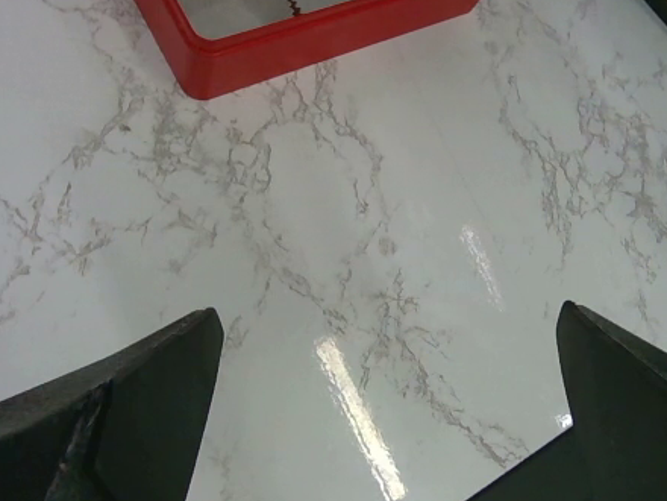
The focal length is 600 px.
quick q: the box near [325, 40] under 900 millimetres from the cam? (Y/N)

Y

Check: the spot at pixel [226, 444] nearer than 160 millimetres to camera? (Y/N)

N

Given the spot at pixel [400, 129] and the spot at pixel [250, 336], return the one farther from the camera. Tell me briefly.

The spot at pixel [400, 129], I'd say.

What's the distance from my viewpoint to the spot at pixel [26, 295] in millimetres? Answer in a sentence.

It's 333 millimetres away.

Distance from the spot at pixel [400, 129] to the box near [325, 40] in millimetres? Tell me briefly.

Best guess: 81 millimetres.

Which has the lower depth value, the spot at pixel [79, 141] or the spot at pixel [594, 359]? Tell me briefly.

The spot at pixel [594, 359], I think.

